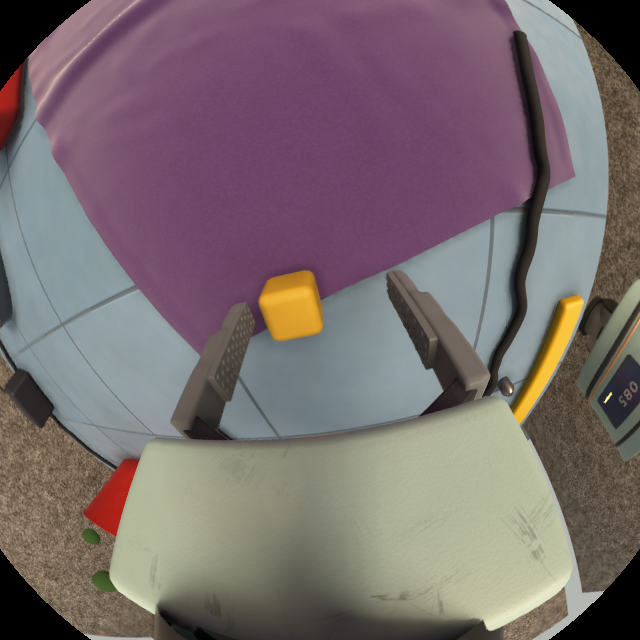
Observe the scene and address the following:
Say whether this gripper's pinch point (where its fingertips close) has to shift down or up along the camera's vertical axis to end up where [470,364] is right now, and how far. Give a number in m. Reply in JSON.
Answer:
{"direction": "down", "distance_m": 0.026}

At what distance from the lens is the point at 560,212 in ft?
0.40

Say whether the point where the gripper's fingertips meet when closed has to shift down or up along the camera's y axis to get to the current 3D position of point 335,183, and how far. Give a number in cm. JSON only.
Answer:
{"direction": "up", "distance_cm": 6.9}

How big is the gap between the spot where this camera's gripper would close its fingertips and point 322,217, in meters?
0.05

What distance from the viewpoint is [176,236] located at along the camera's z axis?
138 millimetres

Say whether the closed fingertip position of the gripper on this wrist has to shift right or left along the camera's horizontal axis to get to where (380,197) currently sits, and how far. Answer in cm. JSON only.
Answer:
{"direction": "right", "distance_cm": 3.9}

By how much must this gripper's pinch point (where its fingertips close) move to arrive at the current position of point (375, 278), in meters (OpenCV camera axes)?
(0.041, -0.017, 0.031)

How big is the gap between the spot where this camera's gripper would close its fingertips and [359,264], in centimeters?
4.2

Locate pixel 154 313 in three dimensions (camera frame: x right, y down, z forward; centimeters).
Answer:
(-14.8, -0.6, 17.6)

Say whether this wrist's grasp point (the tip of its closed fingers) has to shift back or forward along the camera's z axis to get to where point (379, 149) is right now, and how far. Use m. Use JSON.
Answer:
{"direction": "back", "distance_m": 0.022}

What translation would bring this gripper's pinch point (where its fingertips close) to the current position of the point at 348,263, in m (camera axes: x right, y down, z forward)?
(0.020, -0.025, 0.020)

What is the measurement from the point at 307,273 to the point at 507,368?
0.28 m

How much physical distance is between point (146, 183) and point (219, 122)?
0.216ft

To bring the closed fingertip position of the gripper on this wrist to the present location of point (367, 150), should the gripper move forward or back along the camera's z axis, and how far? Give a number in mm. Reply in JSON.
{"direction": "back", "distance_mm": 21}

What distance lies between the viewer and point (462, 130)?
9.9cm

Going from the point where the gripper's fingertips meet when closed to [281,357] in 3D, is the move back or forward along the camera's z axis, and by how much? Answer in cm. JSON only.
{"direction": "forward", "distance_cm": 7.1}

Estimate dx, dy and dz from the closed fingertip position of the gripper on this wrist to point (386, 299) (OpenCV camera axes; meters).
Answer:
(0.052, -0.003, 0.041)

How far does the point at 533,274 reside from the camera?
16.0cm

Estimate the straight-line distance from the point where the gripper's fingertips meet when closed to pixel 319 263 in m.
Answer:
0.03

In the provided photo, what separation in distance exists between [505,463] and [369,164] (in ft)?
0.49
